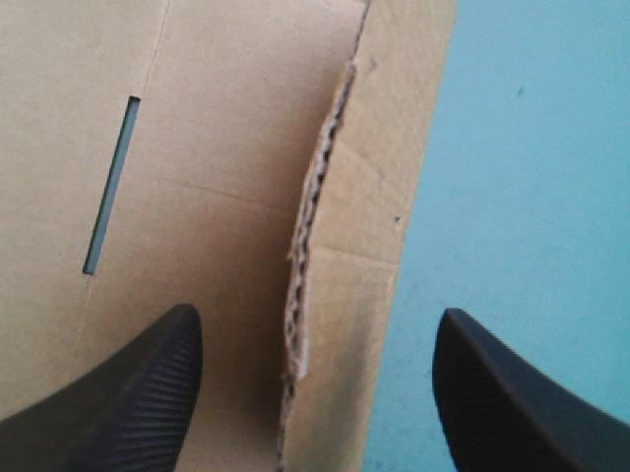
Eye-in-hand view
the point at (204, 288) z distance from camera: 16.7 cm
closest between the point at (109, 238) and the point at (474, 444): the point at (474, 444)
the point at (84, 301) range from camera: 15.9 cm
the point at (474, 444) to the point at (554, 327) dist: 12.3 cm
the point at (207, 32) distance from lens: 17.1 cm
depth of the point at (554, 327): 19.9 cm
